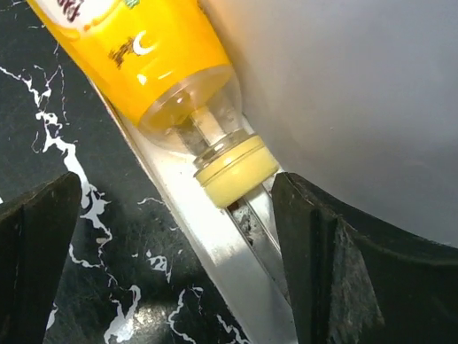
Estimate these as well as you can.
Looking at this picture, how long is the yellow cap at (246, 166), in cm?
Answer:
Tip to tip, the yellow cap at (246, 166) measures about 2.7 cm.
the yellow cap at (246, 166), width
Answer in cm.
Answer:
In reality, the yellow cap at (246, 166) is 1.6 cm wide.
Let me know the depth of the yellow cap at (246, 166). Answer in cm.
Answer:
In this image, the depth of the yellow cap at (246, 166) is roughly 13.8 cm.
